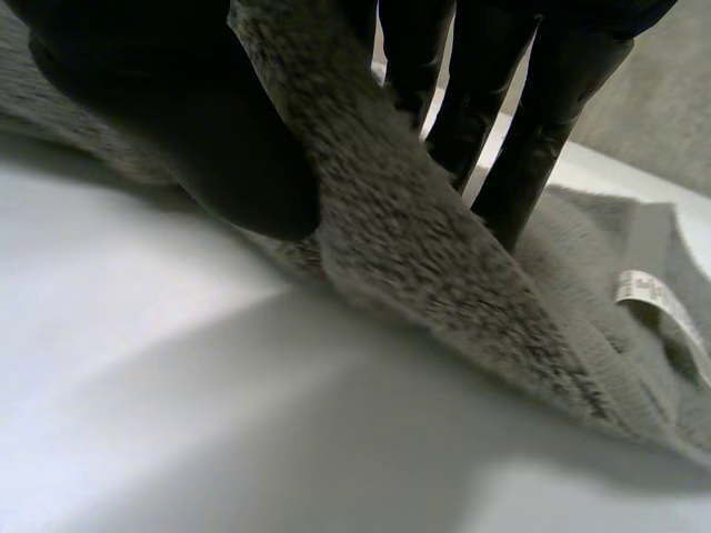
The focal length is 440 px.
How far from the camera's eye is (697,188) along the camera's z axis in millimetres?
525

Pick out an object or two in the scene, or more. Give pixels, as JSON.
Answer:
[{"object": "small white label", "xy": [651, 295]}]

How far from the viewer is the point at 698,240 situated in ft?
1.34

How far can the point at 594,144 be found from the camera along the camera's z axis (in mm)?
589

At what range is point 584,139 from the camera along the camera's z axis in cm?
59.5

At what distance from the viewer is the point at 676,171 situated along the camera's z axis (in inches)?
21.08

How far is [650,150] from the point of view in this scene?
54.8cm

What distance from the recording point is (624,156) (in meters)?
0.57

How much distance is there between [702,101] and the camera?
504mm
